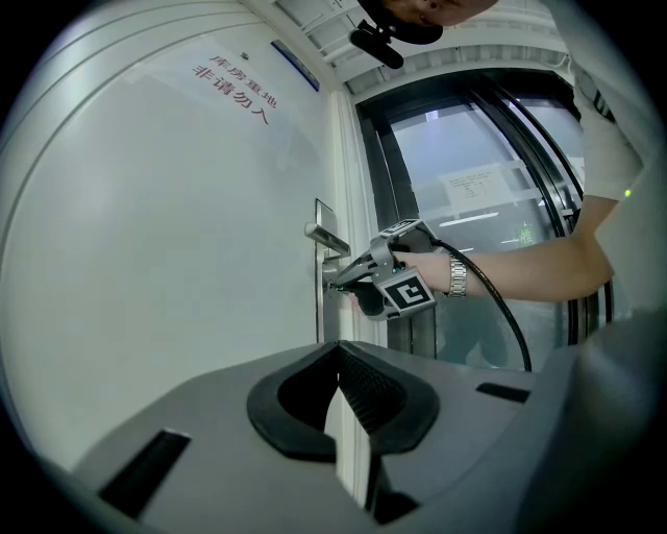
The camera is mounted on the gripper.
Operator: Say which is nearer to the lens: the spot at (365, 274) or the spot at (319, 213).
A. the spot at (319, 213)
B. the spot at (365, 274)
Robot: B
Operator: Which is the far one, the spot at (239, 239) or the spot at (203, 243)?
A. the spot at (203, 243)
B. the spot at (239, 239)
Robot: B
Operator: Find the depth of the spot at (405, 271).
A. 17.0 centimetres
B. 34.0 centimetres
Robot: A
Operator: From the spot at (405, 271), how far is the spot at (231, 205)?
A. 23.4 centimetres
B. 11.9 centimetres
C. 6.1 centimetres
D. 3.1 centimetres
Robot: A
Operator: What is the direct line distance between the spot at (319, 213) and the spot at (365, 274)?
A. 30.2 centimetres
B. 5.9 centimetres
C. 17.5 centimetres
D. 10.2 centimetres
Robot: C
Operator: depth from camera for the spot at (231, 205)
A. 27.0 centimetres
B. 18.1 centimetres
Robot: B
